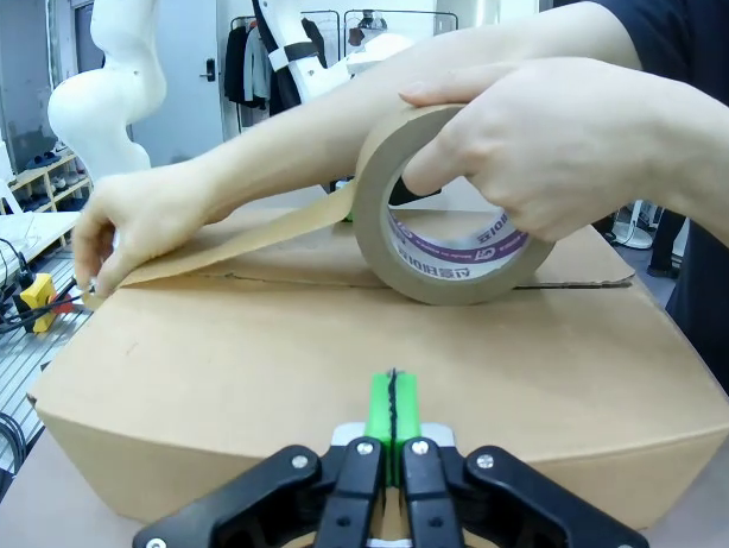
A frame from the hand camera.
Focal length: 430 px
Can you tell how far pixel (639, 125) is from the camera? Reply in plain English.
About 14.2 centimeters.
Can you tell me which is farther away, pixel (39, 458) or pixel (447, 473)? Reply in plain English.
That would be pixel (39, 458).
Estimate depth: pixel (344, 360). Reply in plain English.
About 18.8 centimeters.
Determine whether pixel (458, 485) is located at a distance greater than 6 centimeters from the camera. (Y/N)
Y.
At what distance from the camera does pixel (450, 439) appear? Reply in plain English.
That's 12.3 centimeters.
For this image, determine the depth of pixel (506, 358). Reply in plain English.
19.3 centimeters from the camera.
